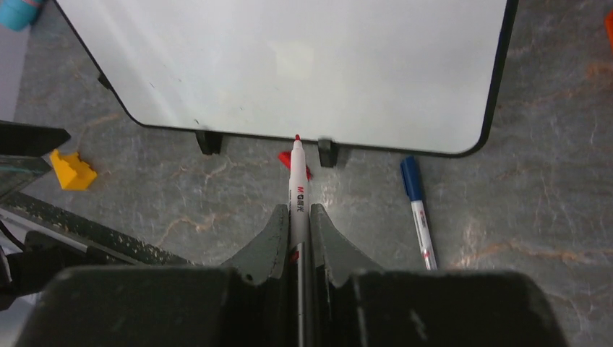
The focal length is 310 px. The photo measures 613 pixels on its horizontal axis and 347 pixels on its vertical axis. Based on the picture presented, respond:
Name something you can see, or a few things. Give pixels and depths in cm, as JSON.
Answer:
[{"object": "red marker", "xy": [296, 177], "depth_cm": 16.0}, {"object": "whiteboard", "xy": [289, 65], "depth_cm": 26.0}]

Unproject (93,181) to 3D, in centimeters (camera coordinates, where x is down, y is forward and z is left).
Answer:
(1.0, 47.9, 32.7)

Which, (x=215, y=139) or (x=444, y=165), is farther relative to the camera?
(x=215, y=139)

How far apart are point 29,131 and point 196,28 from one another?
0.662ft

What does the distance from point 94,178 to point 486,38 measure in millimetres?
531

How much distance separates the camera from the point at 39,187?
54.0 cm

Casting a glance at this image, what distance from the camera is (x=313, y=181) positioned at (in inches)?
13.11

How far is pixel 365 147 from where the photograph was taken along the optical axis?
0.285 meters

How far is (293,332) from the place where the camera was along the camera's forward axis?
8.5cm

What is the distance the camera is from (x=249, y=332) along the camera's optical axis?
4.8cm

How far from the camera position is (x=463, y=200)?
0.275m

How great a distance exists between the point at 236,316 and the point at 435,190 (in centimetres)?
27.6

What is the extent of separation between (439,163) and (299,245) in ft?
0.706

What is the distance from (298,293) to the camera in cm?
9.4

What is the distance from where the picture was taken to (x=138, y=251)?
1.426ft

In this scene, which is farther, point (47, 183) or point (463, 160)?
point (47, 183)

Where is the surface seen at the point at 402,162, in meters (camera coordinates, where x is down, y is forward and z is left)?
(-0.012, 0.290, -0.091)

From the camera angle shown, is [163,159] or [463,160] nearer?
[463,160]
